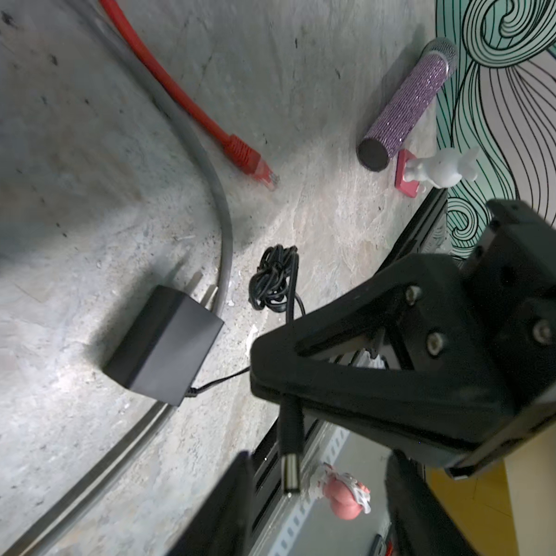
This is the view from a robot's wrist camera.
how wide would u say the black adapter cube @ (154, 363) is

Approximately 4.0 cm

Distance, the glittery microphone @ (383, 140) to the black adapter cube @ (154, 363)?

Approximately 26.9 cm

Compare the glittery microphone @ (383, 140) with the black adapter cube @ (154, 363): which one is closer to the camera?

The black adapter cube

